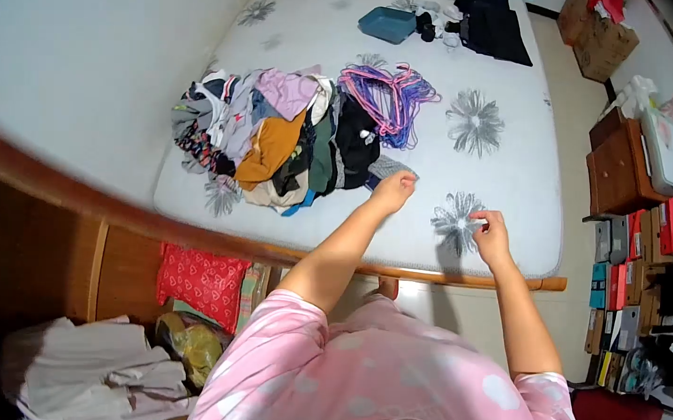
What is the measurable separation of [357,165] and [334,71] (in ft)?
1.651

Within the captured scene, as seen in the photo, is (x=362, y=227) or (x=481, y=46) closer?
(x=362, y=227)

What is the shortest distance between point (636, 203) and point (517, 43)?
3.395ft

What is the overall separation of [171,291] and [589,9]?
125.89 inches

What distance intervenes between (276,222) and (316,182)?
239 millimetres

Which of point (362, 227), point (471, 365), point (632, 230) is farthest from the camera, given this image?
point (632, 230)

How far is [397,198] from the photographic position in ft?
1.751

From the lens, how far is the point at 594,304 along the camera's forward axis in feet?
3.388

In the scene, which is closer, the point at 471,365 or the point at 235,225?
the point at 471,365

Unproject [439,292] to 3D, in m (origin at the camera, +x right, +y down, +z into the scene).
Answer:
(0.511, 0.421, 1.350)

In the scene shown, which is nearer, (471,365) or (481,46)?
(471,365)

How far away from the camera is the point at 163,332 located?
1179 millimetres

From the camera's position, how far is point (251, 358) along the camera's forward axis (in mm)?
262

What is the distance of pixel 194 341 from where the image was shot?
1.144m

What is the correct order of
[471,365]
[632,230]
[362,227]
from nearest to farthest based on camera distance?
[471,365] → [362,227] → [632,230]

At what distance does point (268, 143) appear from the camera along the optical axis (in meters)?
0.869

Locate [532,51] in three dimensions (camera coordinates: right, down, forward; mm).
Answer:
(954, -789, 1025)

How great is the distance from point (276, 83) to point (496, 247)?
2.536 feet

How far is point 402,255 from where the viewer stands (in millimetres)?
929

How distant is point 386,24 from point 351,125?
0.733 meters

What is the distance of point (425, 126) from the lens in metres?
1.044

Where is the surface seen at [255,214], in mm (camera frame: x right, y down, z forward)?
(-311, 19, 1078)

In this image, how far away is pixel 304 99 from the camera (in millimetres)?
824
